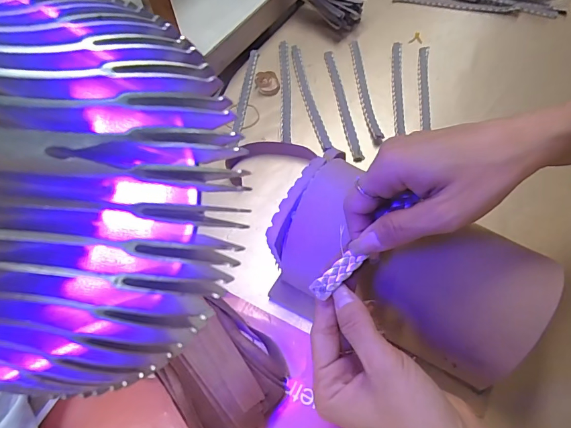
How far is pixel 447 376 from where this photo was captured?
12.05 inches

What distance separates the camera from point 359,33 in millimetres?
549

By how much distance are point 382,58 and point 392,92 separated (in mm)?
75

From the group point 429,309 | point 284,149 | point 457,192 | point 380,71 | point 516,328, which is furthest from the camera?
point 380,71

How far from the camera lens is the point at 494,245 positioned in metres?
0.252

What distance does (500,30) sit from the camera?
1.739ft

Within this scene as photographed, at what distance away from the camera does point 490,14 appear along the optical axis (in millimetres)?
547

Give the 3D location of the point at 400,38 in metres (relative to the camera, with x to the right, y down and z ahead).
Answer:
(0.170, -0.256, 0.534)

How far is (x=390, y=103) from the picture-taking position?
47.4cm

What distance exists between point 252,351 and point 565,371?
27.6cm

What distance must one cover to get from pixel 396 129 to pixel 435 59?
0.144 m

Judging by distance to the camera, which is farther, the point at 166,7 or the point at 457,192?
the point at 166,7

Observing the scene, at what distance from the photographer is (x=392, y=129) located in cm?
45.0

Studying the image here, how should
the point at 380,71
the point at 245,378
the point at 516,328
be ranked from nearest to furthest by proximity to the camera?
the point at 516,328, the point at 245,378, the point at 380,71

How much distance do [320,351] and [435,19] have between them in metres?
0.540

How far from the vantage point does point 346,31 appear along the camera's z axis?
554 millimetres

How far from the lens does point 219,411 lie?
285mm

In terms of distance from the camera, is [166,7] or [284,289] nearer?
[284,289]

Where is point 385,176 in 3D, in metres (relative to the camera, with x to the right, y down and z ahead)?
(0.059, -0.022, 0.215)

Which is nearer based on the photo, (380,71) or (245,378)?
(245,378)

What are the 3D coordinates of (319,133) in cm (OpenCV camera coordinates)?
(4.4, -9.9, 46.1)

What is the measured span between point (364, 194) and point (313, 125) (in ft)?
0.857
